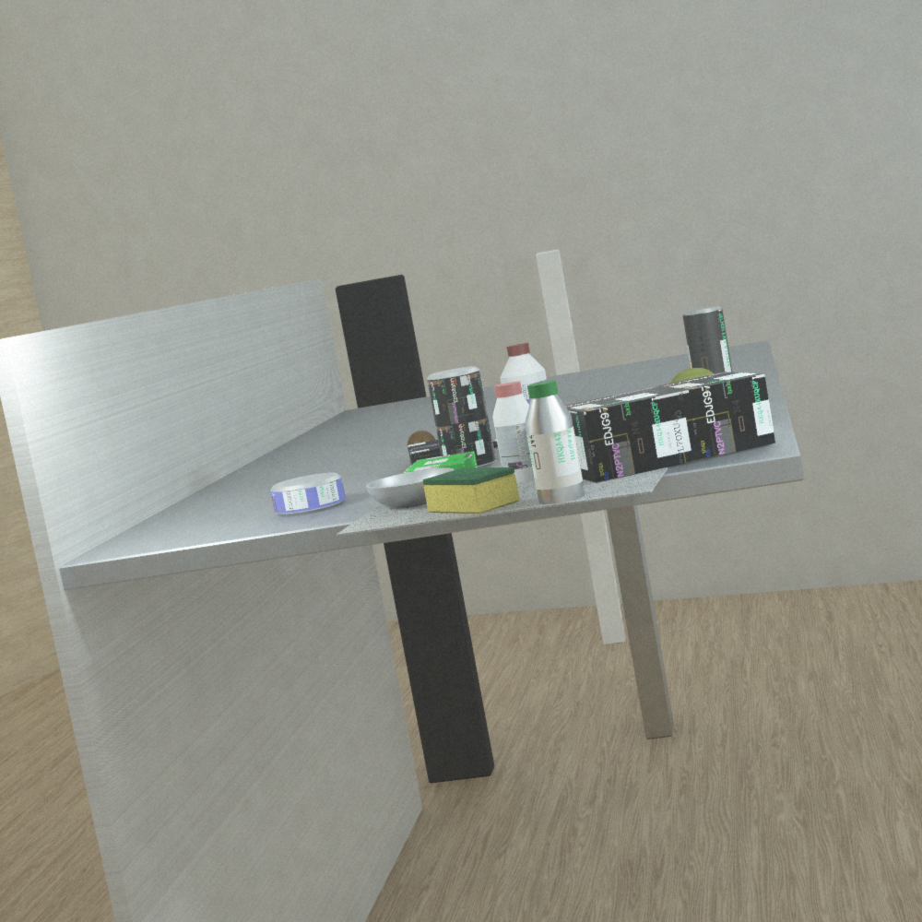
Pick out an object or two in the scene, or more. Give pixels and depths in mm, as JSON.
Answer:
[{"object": "box", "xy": [671, 424], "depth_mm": 1718}, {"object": "can", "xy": [461, 414], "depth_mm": 1957}]

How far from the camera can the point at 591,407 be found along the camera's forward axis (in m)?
1.719

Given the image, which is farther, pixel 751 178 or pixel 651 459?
pixel 751 178

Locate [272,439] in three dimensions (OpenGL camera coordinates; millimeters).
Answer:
(-312, 36, -2674)

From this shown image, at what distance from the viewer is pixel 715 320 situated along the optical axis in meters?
2.125

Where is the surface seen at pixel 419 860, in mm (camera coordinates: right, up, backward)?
(-76, -742, -3001)

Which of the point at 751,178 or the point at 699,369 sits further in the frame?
the point at 751,178

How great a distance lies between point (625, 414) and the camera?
170.4 cm

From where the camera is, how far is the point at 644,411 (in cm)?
170.9

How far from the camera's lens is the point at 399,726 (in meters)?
3.205

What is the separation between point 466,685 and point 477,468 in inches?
68.15

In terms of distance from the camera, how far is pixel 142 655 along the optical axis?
2.008 meters

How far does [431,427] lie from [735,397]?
0.899 meters

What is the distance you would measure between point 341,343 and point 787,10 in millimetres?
1628

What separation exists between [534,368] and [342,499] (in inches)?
15.56

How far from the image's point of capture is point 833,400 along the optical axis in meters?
4.370

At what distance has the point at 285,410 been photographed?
2771 millimetres

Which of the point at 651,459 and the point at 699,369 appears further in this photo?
the point at 699,369
